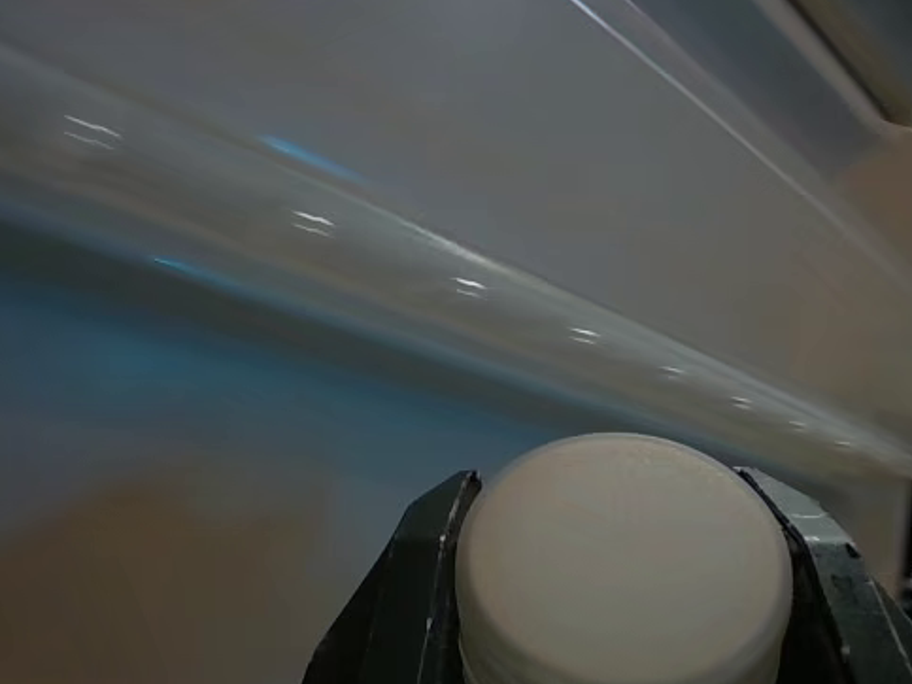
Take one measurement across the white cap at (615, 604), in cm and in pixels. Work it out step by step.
True span ≈ 3.3 cm
Edges: (459, 604), (790, 604)
Span in pixels = 790 - 459 = 331 px
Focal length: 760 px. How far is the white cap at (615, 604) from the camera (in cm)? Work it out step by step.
Distance from the camera = focal length · true span / span in pixels = 760 · 3.3 / 331 = 7.6 cm
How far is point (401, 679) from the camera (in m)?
0.068
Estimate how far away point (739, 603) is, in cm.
7.5
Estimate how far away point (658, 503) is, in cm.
8.2
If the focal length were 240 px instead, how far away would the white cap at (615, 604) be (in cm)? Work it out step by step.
Distance from the camera = focal length · true span / span in pixels = 240 · 3.3 / 331 = 2.4 cm
